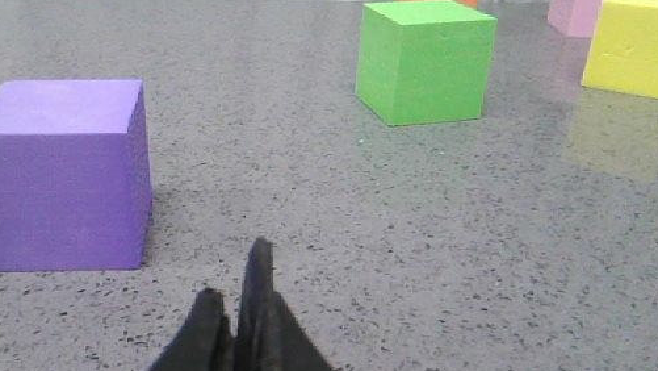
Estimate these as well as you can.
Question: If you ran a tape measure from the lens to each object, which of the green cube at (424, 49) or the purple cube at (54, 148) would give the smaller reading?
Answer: the purple cube

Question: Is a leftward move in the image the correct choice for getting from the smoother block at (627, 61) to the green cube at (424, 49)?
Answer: yes

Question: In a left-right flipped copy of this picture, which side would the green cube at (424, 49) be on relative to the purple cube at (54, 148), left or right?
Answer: left

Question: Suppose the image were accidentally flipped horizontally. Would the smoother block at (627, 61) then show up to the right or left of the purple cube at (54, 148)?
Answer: left

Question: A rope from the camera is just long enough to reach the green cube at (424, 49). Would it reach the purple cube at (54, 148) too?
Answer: yes

